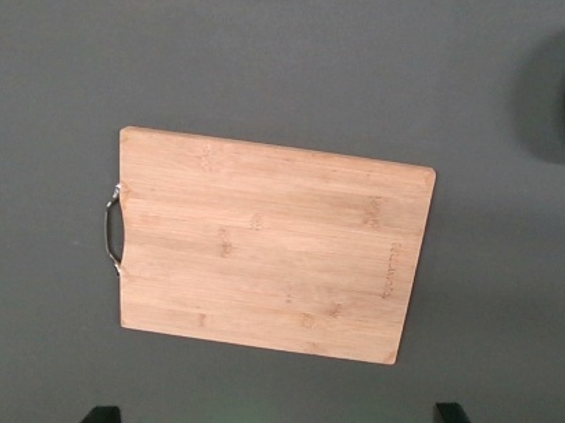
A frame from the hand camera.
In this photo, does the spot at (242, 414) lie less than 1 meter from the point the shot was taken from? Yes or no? Yes.
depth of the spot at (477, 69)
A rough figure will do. It's roughly 0.52 meters from the lens.
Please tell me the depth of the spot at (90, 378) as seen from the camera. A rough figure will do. Close to 0.68 meters.
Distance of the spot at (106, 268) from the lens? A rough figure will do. It's about 0.63 meters away.
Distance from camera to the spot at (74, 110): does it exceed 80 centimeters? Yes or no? No.
